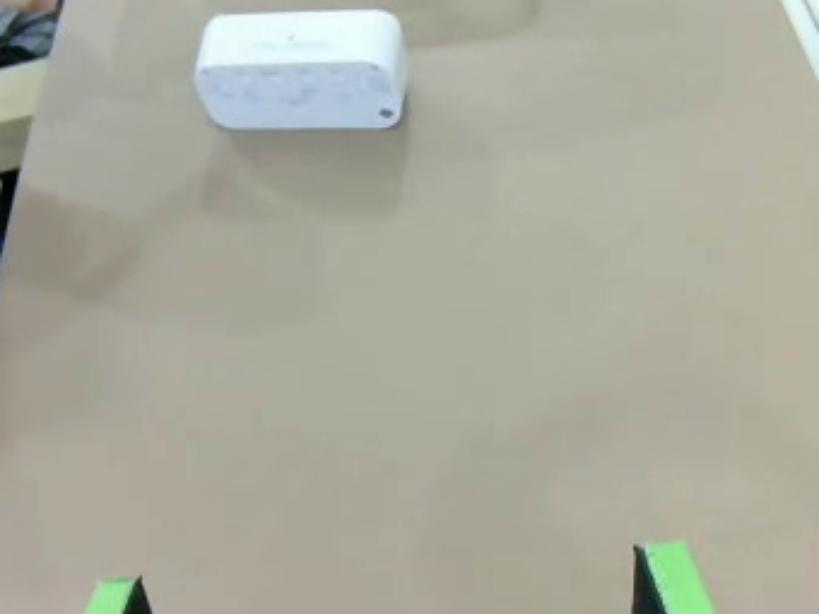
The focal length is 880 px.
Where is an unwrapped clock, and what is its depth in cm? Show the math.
Pixel: (299, 68)
Endpoints: (196, 69), (405, 69)
Span in the image = 405 − 196 = 209 px
Real span ≈ 13.6 cm
Depth = focal length × real span / span in the image = 880 × 13.6 / 209 = 57.3 cm
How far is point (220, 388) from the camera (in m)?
0.52
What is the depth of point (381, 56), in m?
0.53
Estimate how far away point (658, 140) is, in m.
0.56
